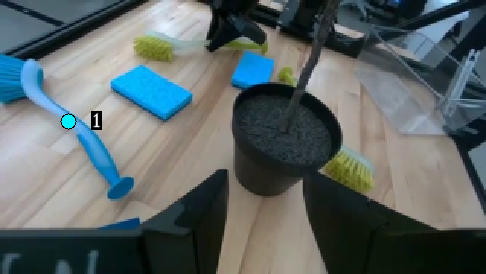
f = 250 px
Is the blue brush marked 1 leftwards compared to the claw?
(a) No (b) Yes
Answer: (b) Yes
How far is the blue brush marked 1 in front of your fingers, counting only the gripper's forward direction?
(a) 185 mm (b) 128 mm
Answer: (a) 185 mm
